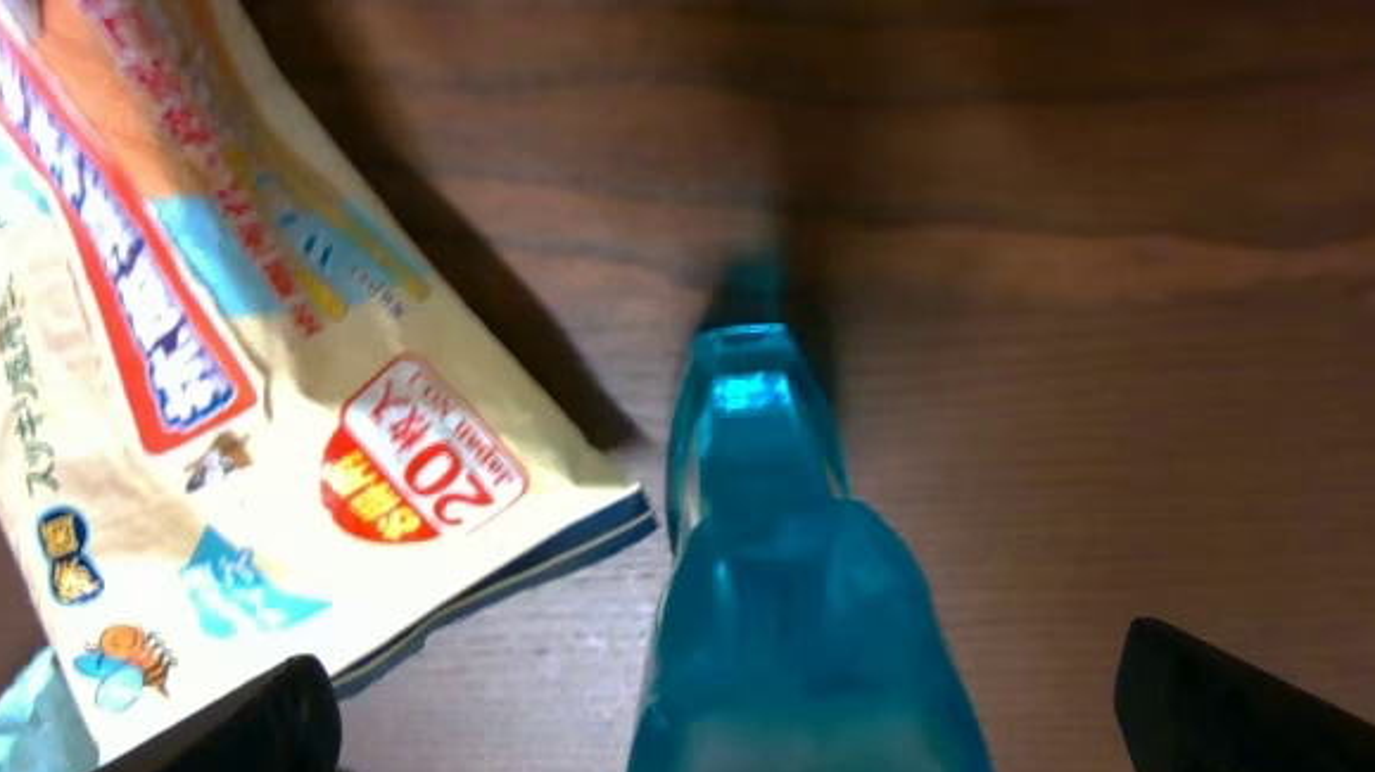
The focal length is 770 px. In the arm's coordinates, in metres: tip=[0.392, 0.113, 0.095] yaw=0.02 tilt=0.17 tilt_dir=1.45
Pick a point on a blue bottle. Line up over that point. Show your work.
Blue bottle: pixel (810, 749)
Going straight down, the gripper lands at: (697, 455)
Error right in the picture ≈ 0.008 m
Error up in the picture ≈ 0.017 m, after correcting for the viewing angle (in raw pixels, the point is below the landing spot)
Picture right, in the arm's axes = (cos(yaw), sin(yaw)) = (cos(0.02), sin(0.02)) = (1.000, 0.020)
Picture up, in the arm's axes = (-sin(yaw), cos(yaw)) = (-0.020, 1.000)
Move = error right × picture right + error up × picture up = 0.008 × (1.000, 0.020) + 0.017 × (-0.020, 1.000) = (0.008, 0.017) m
New position = tip + move = (0.392, 0.113) + (0.008, 0.017) = (0.400, 0.130) m
Length of the move = √(0.008² + 0.017²) = 0.019 m
Lined up to begin with (within 0.02 m)? 0.019 < 0.02, so yes
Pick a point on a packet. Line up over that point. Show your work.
Packet: pixel (288, 471)
Going straight down, the gripper lands at: (697, 455)
Error right in the picture ≈ -0.075 m
Error up in the picture ≈ 0.014 m, after correcting for the viewing angle (in raw pixels, the point is below the landing spot)
Picture right, in the arm's axes = (cos(yaw), sin(yaw)) = (cos(0.02), sin(0.02)) = (1.000, 0.020)
Picture up, in the arm's axes = (-sin(yaw), cos(yaw)) = (-0.020, 1.000)
Move = error right × picture right + error up × picture up = -0.075 × (1.000, 0.020) + 0.014 × (-0.020, 1.000) = (-0.075, 0.013) m
New position = tip + move = (0.392, 0.113) + (-0.075, 0.013) = (0.317, 0.126) m
Length of the move = √((-0.075)² + 0.013²) = 0.076 m
Lined up to begin with (within 0.02 m)? 0.076 ≥ 0.02, so no
